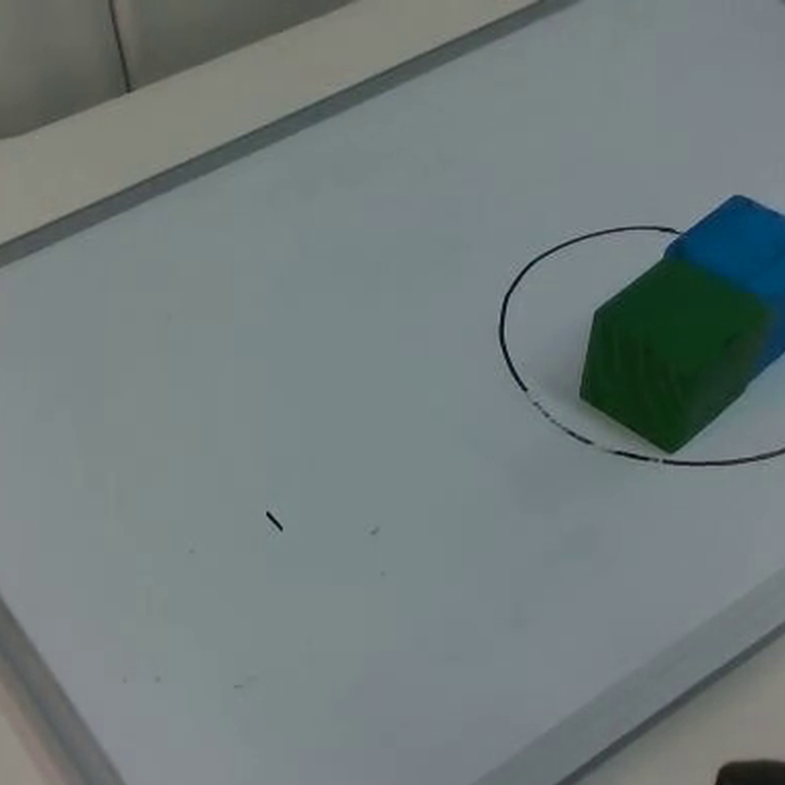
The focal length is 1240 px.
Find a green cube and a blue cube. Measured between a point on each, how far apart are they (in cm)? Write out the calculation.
Green cube: at (676, 344), depth ≈ 48.2 cm
Blue cube: at (757, 249), depth ≈ 51.2 cm
Offset in the image plane ≈ 5.9 cm
Depth offset = 51.2 − 48.2 = 3.0 cm
Distance = √(offset in the image plane² + depth offset²) = √(5.9² + 3.0²) = 6.6 cm
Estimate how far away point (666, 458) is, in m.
0.51
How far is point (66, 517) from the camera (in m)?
0.51
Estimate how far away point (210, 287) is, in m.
0.60
